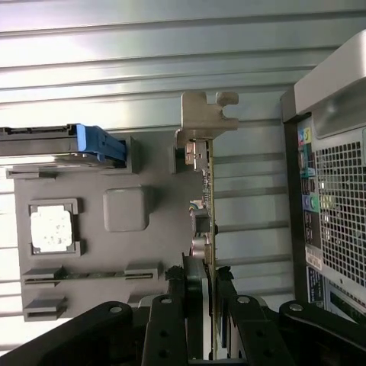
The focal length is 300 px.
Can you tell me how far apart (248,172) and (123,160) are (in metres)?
0.145

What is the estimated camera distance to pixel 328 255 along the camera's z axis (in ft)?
0.913

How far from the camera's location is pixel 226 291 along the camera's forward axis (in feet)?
0.393

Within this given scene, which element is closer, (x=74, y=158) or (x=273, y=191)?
(x=74, y=158)

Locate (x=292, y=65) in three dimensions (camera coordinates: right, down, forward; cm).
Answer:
(12.7, -13.6, 34.5)

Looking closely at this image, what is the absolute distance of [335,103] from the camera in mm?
239

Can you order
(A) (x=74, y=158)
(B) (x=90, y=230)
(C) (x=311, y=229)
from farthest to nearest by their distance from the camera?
(B) (x=90, y=230) > (C) (x=311, y=229) > (A) (x=74, y=158)

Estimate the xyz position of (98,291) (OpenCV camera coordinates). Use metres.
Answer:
(-0.096, 0.124, 0.341)

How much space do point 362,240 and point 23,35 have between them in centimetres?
40.5

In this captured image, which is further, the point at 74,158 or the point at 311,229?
the point at 311,229

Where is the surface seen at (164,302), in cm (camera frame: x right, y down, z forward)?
(-0.6, 4.2, 10.6)

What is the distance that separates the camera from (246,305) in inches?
4.03

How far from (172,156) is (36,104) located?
0.583ft

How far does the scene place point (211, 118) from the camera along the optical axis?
13.5cm

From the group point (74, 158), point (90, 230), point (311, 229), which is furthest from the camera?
point (90, 230)

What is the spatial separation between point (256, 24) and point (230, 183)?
7.35 inches

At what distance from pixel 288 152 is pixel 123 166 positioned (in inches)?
7.02

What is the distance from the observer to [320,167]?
28.3 cm

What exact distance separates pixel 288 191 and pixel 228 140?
0.088 m

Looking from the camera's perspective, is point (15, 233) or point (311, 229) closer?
point (311, 229)

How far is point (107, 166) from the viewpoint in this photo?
0.279 metres

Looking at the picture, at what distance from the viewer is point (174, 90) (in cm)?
34.7

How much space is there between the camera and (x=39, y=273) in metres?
0.322
